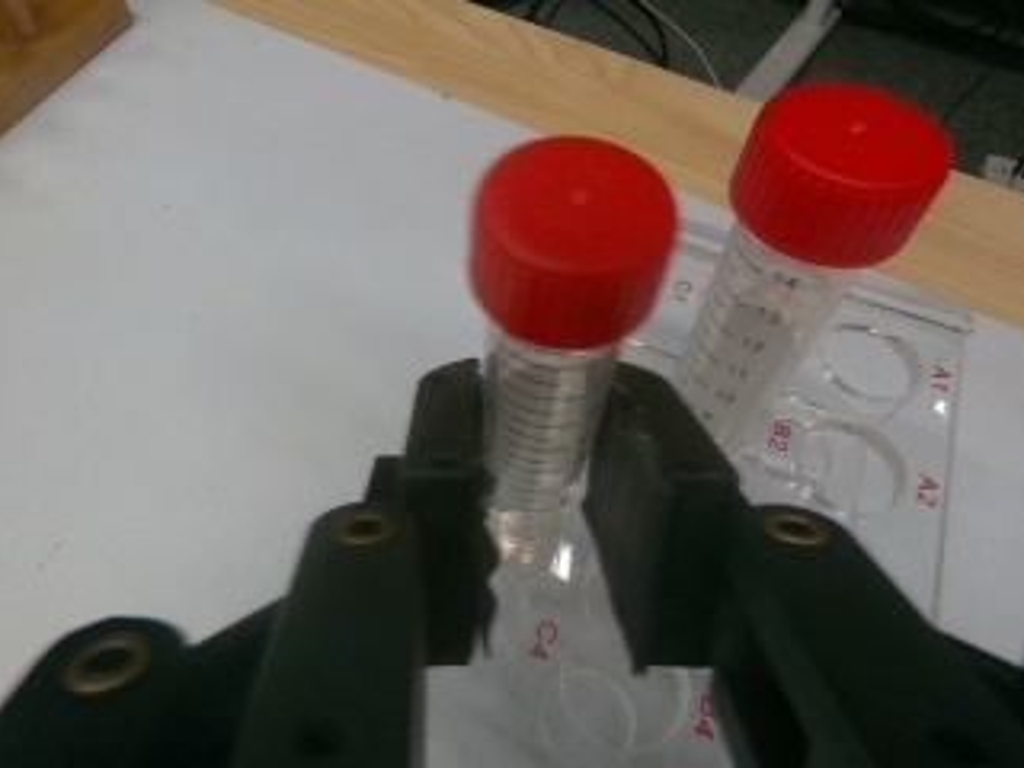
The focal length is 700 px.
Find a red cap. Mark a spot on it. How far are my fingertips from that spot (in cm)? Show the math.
Where the fingertips would meet: pixel (524, 424), depth: about 11.2 cm
Red cap: pixel (577, 209), depth: about 5.5 cm
Ahead = object depth - fingertip depth = 5.5 - 11.2 = -5.7 cm
Right of the fingertips: about 0.0 cm
Down from the fingertips: about -2.0 cm
Total distance = sqrt(ahead^2 + right^2 + down^2) = sqrt((-5.7)^2 + 0.0^2 + (-2.0)^2) = 6.0 cm
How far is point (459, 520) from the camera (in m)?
0.074
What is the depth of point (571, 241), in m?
0.053
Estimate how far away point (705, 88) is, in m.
0.319
